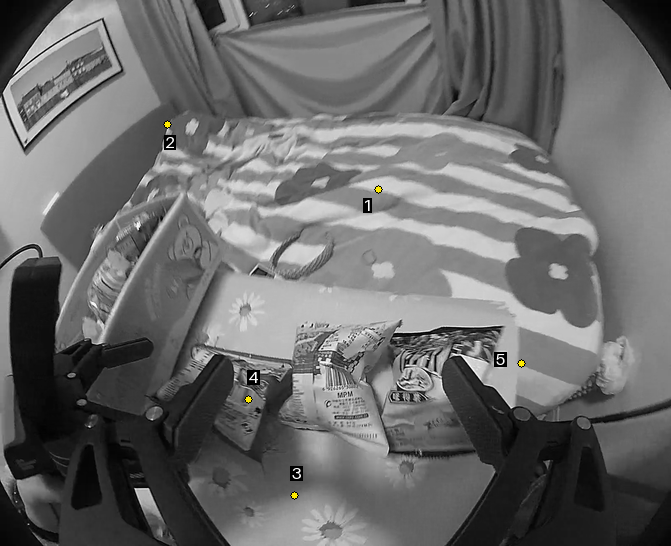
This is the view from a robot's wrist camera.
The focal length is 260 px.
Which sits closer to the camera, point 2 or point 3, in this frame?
Point 3

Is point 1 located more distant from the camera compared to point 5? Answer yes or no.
Yes

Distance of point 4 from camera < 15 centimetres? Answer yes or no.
No

